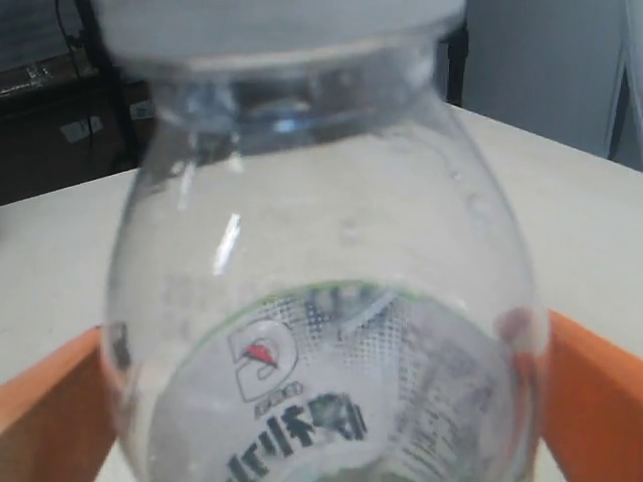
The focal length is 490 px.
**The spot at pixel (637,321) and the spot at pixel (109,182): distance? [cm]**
The vector from the spot at pixel (637,321) to the spot at pixel (109,182) has a length of 52.1 cm.

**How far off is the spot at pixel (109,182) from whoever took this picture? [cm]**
The z-distance from the camera to the spot at pixel (109,182) is 57.2 cm.

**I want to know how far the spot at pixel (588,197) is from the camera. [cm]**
The range from the camera to the spot at pixel (588,197) is 41.4 cm.

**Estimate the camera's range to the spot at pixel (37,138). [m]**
In camera coordinates, the spot at pixel (37,138) has a depth of 1.456 m.

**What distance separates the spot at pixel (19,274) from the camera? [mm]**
From the viewpoint of this photo, the spot at pixel (19,274) is 420 mm away.

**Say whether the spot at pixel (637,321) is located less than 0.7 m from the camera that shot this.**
yes

